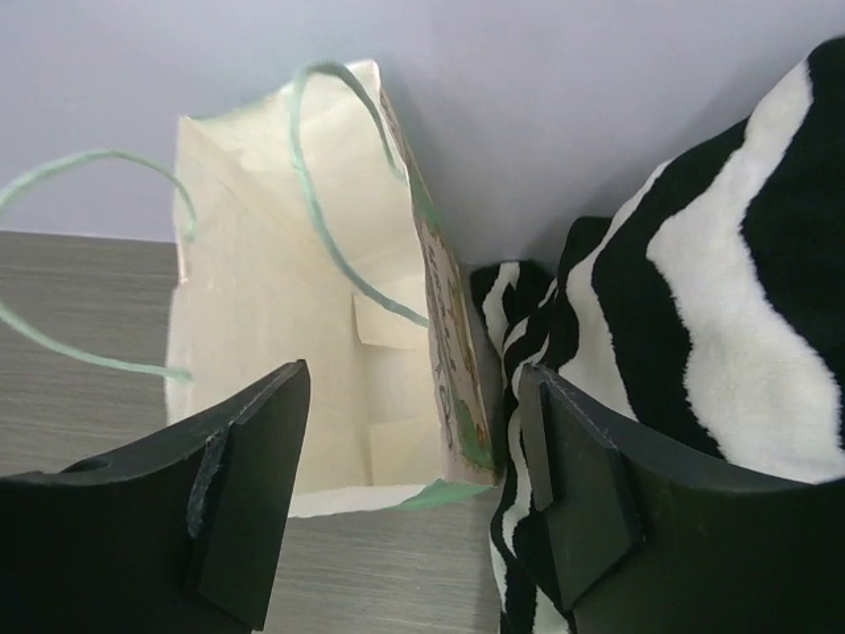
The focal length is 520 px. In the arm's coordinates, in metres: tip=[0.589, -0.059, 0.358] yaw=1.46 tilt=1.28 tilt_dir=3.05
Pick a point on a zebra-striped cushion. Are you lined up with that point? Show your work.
Zebra-striped cushion: pixel (713, 291)
Going straight down, the gripper lands at: (447, 484)
Gap right in the image ≈ 0.124 m
Gap up in the image ≈ 0.055 m
Image right, in the arm's axes = (cos(yaw), sin(yaw)) = (cos(1.46), sin(1.46)) = (0.111, 0.994)
Image up, in the arm's axes = (-sin(yaw), cos(yaw)) = (-0.994, 0.111)
Move = gap right × image right + gap up × image up = 0.124 × (0.111, 0.994) + 0.055 × (-0.994, 0.111) = (-0.041, 0.129) m
Goal = tip + move = (0.589, -0.059) + (-0.041, 0.129) = (0.548, 0.070) m
Length of the move = √((-0.041)² + 0.129²) = 0.135 m
Lined up (within 0.02 m)? 0.135 ≥ 0.02, so no
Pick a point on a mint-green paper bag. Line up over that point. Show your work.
Mint-green paper bag: pixel (264, 329)
Going straight down, the gripper lands at: (447, 484)
Gap right in the image ≈ -0.101 m
Gap up in the image ≈ 0.070 m
Image right, in the arm's axes = (cos(yaw), sin(yaw)) = (cos(1.46), sin(1.46)) = (0.111, 0.994)
Image up, in the arm's axes = (-sin(yaw), cos(yaw)) = (-0.994, 0.111)
Move = gap right × image right + gap up × image up = -0.101 × (0.111, 0.994) + 0.070 × (-0.994, 0.111) = (-0.081, -0.093) m
Goal = tip + move = (0.589, -0.059) + (-0.081, -0.093) = (0.508, -0.152) m
Length of the move = √((-0.081)² + (-0.093)²) = 0.123 m
Lined up before the move (within 0.02 m)? 0.123 ≥ 0.02, so no
